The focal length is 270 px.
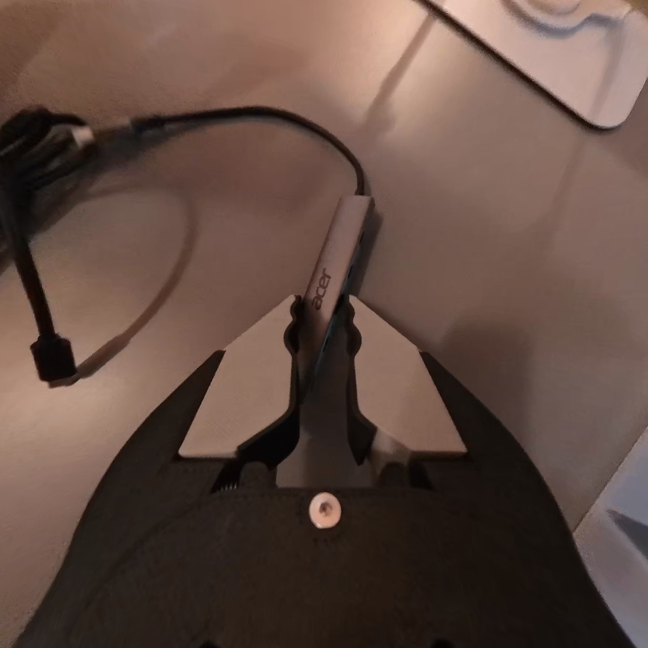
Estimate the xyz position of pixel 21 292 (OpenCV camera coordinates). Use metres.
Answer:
(-0.154, -0.016, 0.139)

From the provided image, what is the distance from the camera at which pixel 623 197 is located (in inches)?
8.21

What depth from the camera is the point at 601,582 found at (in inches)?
6.14

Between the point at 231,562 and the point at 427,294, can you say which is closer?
the point at 231,562

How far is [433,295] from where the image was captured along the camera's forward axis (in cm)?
17.3

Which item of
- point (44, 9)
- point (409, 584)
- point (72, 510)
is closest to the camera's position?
point (409, 584)

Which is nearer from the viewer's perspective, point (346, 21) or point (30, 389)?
point (30, 389)

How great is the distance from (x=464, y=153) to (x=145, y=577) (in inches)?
10.01

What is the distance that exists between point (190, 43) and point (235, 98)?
46mm

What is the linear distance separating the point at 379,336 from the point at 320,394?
0.216 ft

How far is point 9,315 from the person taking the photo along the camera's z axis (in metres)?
0.14

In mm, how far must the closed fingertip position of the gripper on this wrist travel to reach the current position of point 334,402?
59

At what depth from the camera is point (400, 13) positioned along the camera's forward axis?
20.3 centimetres

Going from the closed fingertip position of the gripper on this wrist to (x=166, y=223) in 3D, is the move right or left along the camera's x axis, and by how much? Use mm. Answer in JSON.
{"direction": "left", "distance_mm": 89}

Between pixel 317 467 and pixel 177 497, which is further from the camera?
pixel 317 467

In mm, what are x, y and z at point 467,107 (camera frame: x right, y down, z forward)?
(105, -158, 199)

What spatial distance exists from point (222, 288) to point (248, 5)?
0.20 meters

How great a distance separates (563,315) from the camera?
185 millimetres

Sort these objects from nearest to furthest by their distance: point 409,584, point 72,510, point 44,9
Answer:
point 409,584 < point 72,510 < point 44,9

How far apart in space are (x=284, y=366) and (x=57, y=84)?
218 mm

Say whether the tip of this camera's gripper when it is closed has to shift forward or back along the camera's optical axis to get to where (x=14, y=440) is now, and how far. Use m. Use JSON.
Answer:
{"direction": "back", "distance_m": 0.024}

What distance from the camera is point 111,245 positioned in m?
0.15

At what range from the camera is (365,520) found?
4.9 cm

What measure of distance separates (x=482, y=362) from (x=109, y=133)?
0.26 m

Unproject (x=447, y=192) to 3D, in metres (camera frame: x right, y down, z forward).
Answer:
(0.085, -0.090, 0.186)

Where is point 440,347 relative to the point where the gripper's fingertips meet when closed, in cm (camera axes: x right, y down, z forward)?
(7.3, 2.9, 1.6)

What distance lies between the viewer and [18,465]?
0.13m
